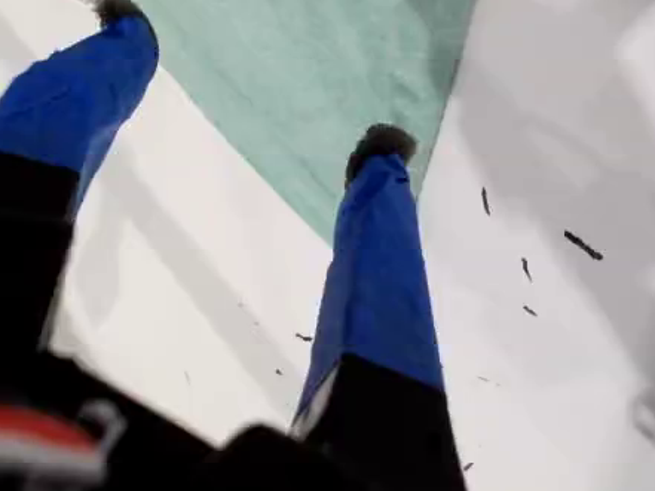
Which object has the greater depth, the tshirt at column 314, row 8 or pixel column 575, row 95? Looks like the tshirt at column 314, row 8.
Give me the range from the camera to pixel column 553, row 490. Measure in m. Around 0.290 metres.
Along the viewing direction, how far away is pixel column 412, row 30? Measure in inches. It's 11.1 inches away.
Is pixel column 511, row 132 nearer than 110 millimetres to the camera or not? no
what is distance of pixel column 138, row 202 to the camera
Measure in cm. I'd say 42.5 centimetres.
